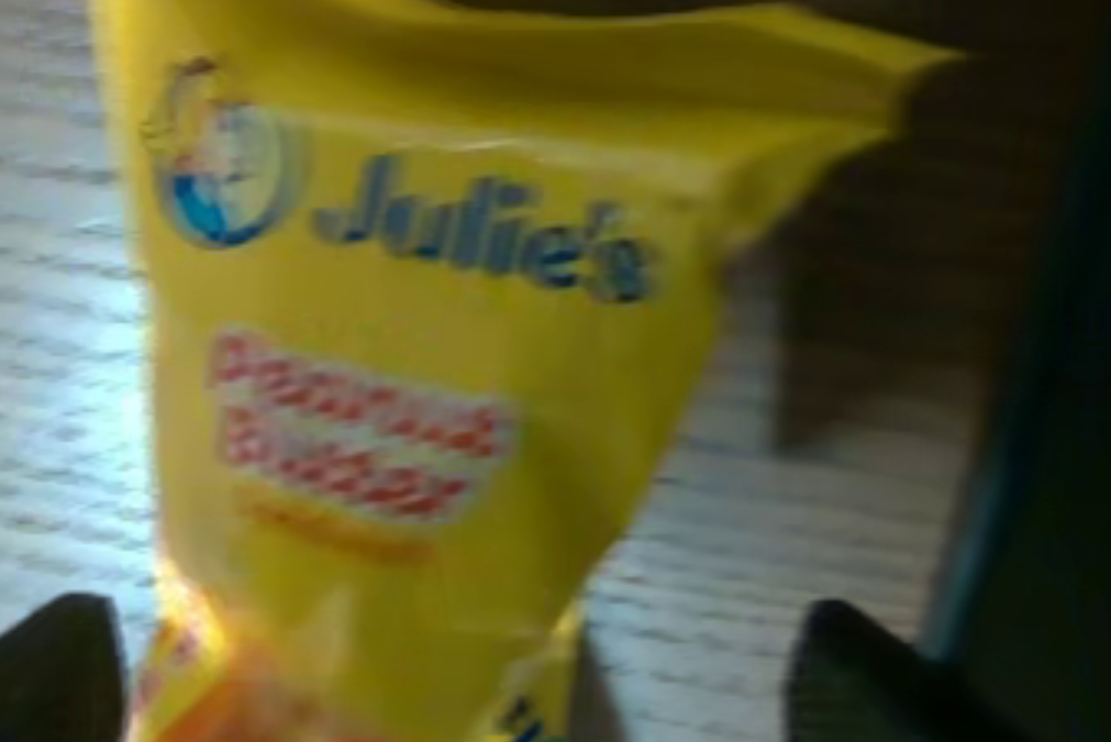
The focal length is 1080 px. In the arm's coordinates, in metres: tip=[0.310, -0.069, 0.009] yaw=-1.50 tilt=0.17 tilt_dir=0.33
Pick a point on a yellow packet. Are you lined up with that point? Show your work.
Yellow packet: pixel (450, 189)
Going straight down, the gripper lands at: (435, 652)
Offset right in the picture ≈ 0.001 m
Offset up in the picture ≈ 0.044 m
Picture right, in the arm's axes = (cos(yaw), sin(yaw)) = (cos(-1.50), sin(-1.50)) = (0.071, -0.997)
Picture up, in the arm's axes = (-sin(yaw), cos(yaw)) = (0.997, 0.071)
Move = offset right * picture right + offset up * picture up = 0.001 * (0.071, -0.997) + 0.044 * (0.997, 0.071) = (0.044, 0.002) m
New position = tip + move = (0.310, -0.069) + (0.044, 0.002) = (0.354, -0.067) m
Distance to move = sqrt(0.044^2 + 0.002^2) = 0.044 m
Lined up (within 0.02 m)? 0.044 >= 0.02, so no
